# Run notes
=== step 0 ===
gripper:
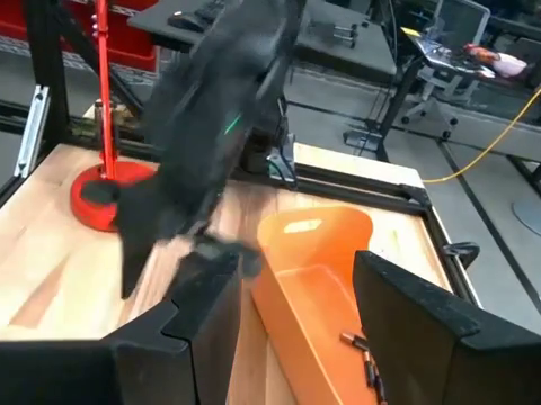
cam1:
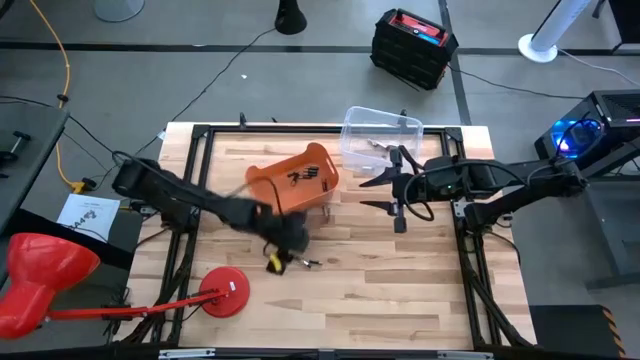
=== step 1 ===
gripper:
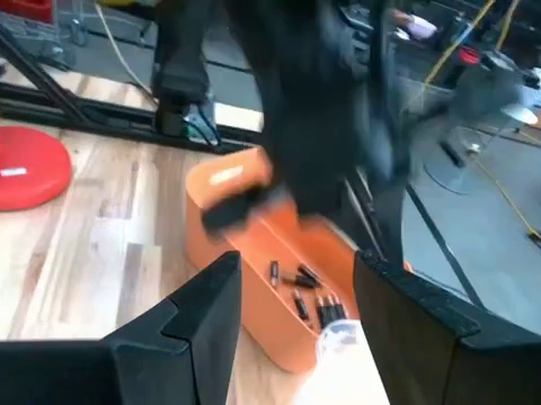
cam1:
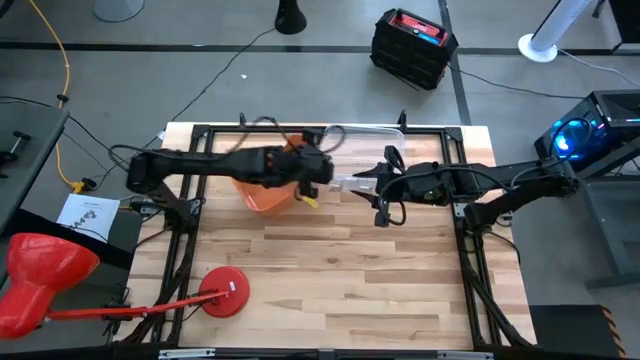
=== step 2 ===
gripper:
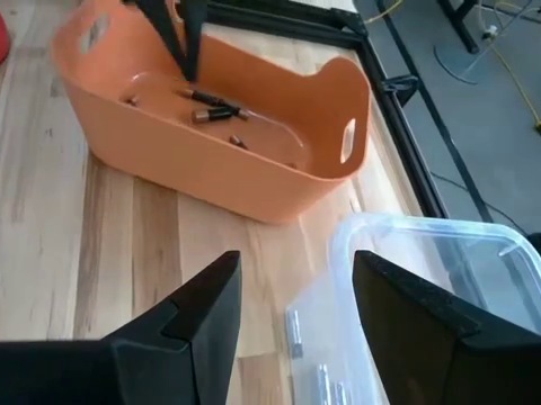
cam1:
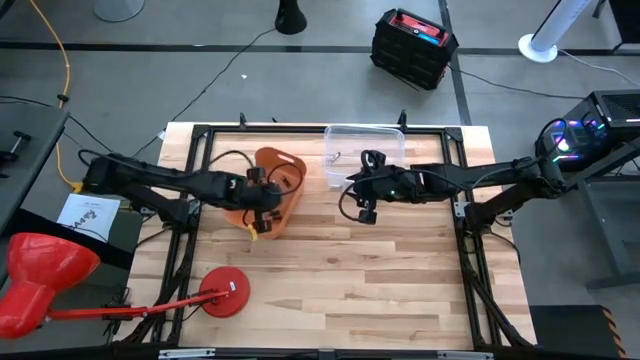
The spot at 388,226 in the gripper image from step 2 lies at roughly 0.8 feet from the camera.
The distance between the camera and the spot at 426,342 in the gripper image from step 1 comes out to 0.2 feet.
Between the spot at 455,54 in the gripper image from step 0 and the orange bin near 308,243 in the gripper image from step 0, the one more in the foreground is the orange bin near 308,243 in the gripper image from step 0.
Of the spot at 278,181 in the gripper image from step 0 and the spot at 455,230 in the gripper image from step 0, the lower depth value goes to the spot at 278,181 in the gripper image from step 0.
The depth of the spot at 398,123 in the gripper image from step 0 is 10.6 feet.
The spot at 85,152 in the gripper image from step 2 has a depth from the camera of 1.2 feet.
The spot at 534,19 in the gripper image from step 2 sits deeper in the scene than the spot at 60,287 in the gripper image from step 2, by 10.6 feet.
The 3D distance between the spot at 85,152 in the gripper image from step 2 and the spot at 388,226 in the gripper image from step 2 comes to 1.0 feet.
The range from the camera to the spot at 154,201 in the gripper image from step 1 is 1.8 feet.
